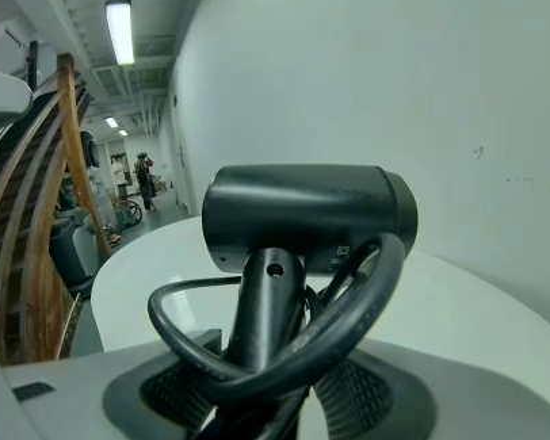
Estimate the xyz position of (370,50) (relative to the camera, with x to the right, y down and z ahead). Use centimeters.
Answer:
(21.8, -38.3, 37.0)

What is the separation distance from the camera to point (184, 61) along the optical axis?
1773 mm

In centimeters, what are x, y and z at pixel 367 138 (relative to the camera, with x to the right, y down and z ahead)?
(22.0, -19.3, 44.9)

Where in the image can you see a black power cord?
(351, 320)

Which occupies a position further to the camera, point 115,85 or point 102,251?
point 115,85

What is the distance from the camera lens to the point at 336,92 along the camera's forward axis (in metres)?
0.483

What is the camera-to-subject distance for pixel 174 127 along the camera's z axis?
10.415ft

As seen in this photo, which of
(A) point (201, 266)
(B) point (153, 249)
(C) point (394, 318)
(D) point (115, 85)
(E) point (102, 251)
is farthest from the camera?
(D) point (115, 85)

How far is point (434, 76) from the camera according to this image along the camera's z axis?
0.285m

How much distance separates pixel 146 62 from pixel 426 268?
3.522 metres

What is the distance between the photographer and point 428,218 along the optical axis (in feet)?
1.198

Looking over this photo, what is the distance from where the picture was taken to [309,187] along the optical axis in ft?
0.346

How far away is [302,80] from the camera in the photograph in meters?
0.568

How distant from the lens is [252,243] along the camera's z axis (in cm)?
10.7

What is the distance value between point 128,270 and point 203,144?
5.106 ft

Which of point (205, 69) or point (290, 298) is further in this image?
point (205, 69)

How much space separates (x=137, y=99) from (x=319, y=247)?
4815 mm

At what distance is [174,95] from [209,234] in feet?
11.403
